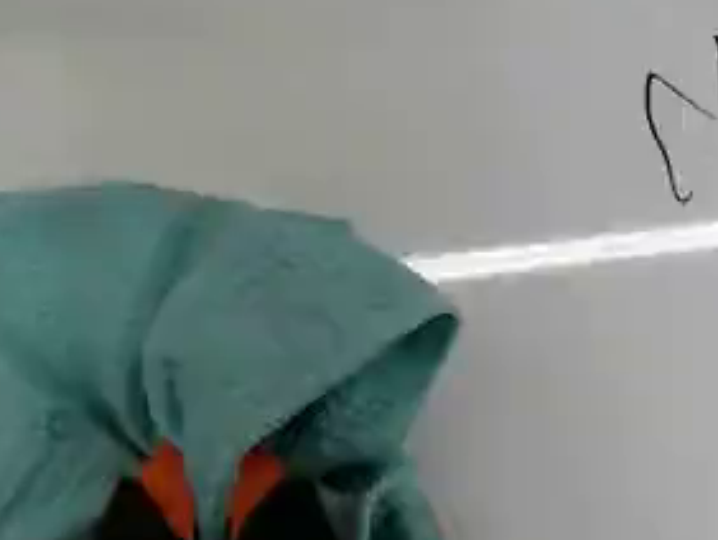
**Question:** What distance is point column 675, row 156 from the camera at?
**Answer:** I'd say 299 mm.

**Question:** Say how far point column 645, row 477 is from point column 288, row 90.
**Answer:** About 205 mm apart.

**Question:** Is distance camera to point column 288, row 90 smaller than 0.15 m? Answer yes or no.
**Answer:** No

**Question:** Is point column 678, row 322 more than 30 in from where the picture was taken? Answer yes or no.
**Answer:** No

